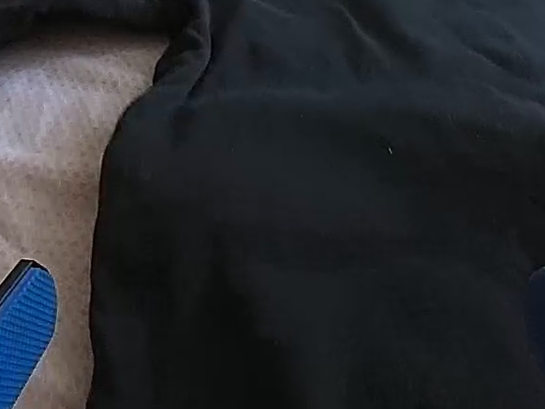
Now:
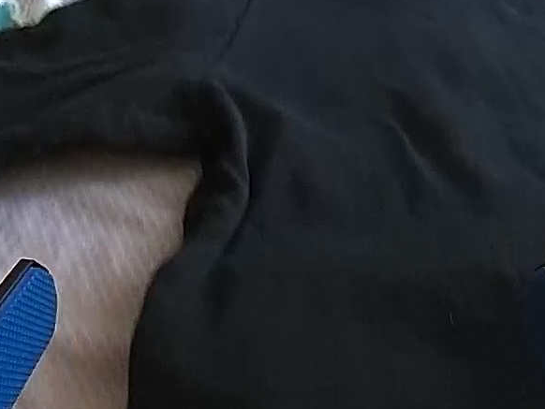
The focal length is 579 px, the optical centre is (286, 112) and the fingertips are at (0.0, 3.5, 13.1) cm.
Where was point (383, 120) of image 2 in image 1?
[331, 4]
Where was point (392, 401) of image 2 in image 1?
[338, 218]
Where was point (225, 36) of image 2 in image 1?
out of view
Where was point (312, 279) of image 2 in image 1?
[263, 115]
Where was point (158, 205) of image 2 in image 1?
[132, 70]
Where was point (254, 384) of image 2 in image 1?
[209, 192]
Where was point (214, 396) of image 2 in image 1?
[173, 200]
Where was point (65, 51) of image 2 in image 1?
out of view
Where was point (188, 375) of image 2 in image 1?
[151, 186]
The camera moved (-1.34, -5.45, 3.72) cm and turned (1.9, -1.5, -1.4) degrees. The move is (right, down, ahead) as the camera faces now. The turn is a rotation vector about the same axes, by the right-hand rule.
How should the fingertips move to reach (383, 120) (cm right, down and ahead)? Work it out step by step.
Same point in image 1: (331, 4)
Lens distortion: small
With the camera's turn undone = (331, 4) rotated by (-1.9, 1.5, 1.4) degrees = (348, 25)
Disparity in y = 25 − 120 = -95 px
Pixels from centre = 25 − 112 = -87 px
Depth = (focal length × move down − pixels from centre × move ahead) / disparity = (579 × (-5.45) − (-87) × 3.72) / (-95) = (-3155.55 − (-323.64)) / (-95) = -2831.91 / (-95) = 29.8 cm
Right of the camera = (x − centre x) × depth / focal length = (383 − 286) × 29.8 / 579 = 5.0 cm
Down from the camera = (y − centre y) × depth / focal length = (120 − 112) × 29.8 / 579 = 0.4 cm
From the fingertips = (right, down, depth) − fingertips = (5.0, 0.4, 29.8) − (0.0, 3.5, 13.1) = (5.0, -3.1, 16.7) cm
Would the fingertips close on that exact spot? no
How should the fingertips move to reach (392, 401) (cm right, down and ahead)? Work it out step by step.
Same point in image 1: (338, 218)
Lens distortion: too large to triangulate
Estimated depth ≈ 18.5 cm
Right of the camera ≈ 3.8 cm
Down from the camera ≈ 10.3 cm
From the fingertips = (right, down, depth) − fingertips = (3.8, 10.3, 18.5) − (0.0, 3.5, 13.1) = (3.8, 6.8, 5.4) cm
Would the fingertips close on that exact spot? no
